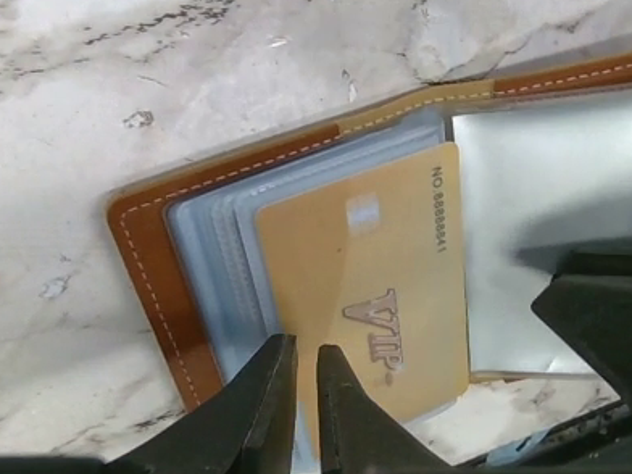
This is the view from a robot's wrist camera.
- How far away from the viewer does the surface at (289, 129) sit?
a. 3 centimeters
b. 7 centimeters
c. 15 centimeters
d. 33 centimeters
- c.
- Let me know the depth of the surface at (463, 21).
a. 16 centimeters
b. 11 centimeters
- a.
- Which is further off, the surface at (128, 52) or the surface at (534, 342)?
a. the surface at (534, 342)
b. the surface at (128, 52)
- a.
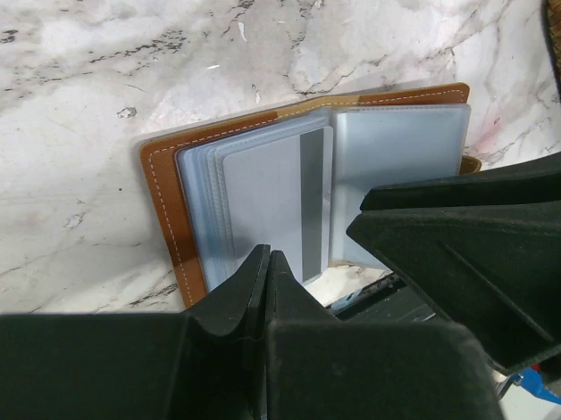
- How far away from the viewer does the surface at (187, 173) sit?
a. 13 centimeters
b. 23 centimeters
c. 41 centimeters
- a.
- Let me know the depth of the surface at (77, 178).
a. 90 centimeters
b. 12 centimeters
c. 46 centimeters
d. 24 centimeters
- b.
- Which is further off, the surface at (55, 289) or the surface at (415, 157)?
a. the surface at (415, 157)
b. the surface at (55, 289)
- a.
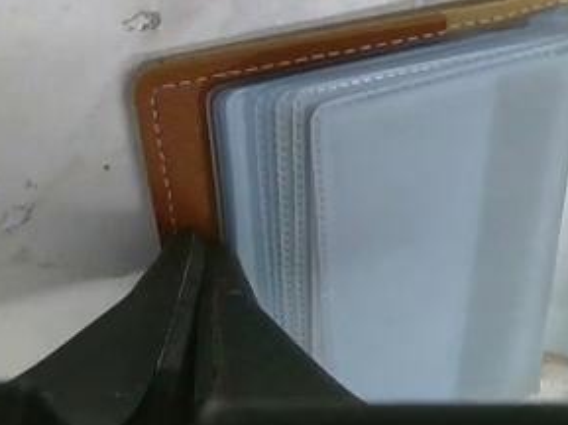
- How far away from the viewer does the surface at (162, 225) sit?
a. 28 centimeters
b. 15 centimeters
- b.
- Let me know the depth of the surface at (166, 22).
a. 62 centimeters
b. 22 centimeters
c. 13 centimeters
d. 37 centimeters
- c.
- Which is further off, the surface at (223, 296) or the surface at (118, 390)?
a. the surface at (223, 296)
b. the surface at (118, 390)
- a.
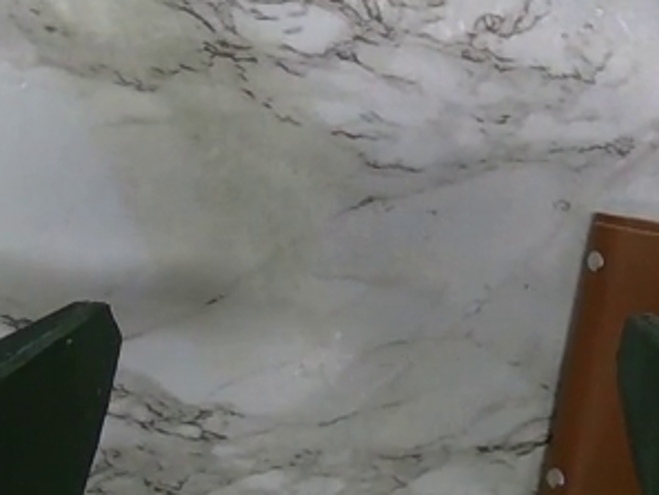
- How far away from the viewer does the surface at (569, 456) sit?
a. 59 centimeters
b. 122 centimeters
c. 28 centimeters
- c.
- Let me know the depth of the surface at (76, 145).
a. 14 centimeters
b. 24 centimeters
- b.
- Which is further off, the surface at (626, 394) or the surface at (163, 311)?
a. the surface at (163, 311)
b. the surface at (626, 394)
- a.
